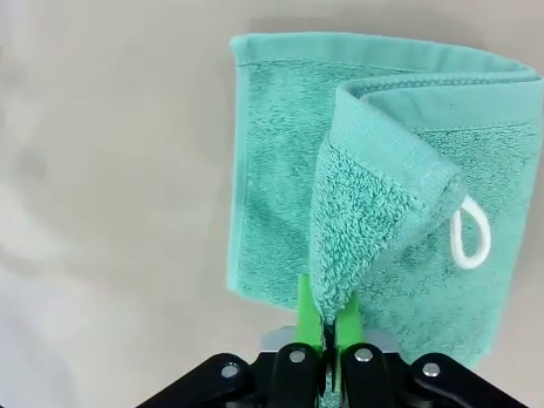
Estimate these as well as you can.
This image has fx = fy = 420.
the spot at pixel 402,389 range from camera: 9.5 centimeters
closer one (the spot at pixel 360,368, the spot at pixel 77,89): The spot at pixel 360,368
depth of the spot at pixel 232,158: 26.4 centimeters
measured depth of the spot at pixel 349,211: 13.0 centimeters
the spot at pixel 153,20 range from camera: 24.7 centimeters
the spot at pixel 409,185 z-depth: 12.0 centimeters
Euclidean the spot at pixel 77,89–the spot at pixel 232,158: 13.0 centimeters
